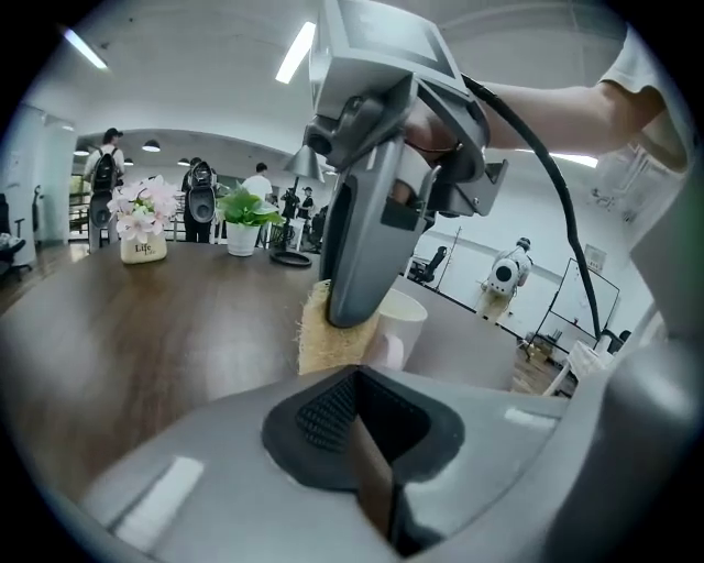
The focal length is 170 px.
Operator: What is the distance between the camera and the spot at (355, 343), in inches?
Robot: About 4.8 in.
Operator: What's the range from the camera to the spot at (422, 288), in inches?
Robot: Estimated at 27.3 in.
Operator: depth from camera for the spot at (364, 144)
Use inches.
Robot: It's 3.5 in away.
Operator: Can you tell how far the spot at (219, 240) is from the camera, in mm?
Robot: I'd estimate 2723 mm.
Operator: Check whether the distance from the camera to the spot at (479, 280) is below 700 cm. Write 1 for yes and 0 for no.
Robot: 1
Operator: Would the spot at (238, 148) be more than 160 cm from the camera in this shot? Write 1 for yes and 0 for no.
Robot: 1
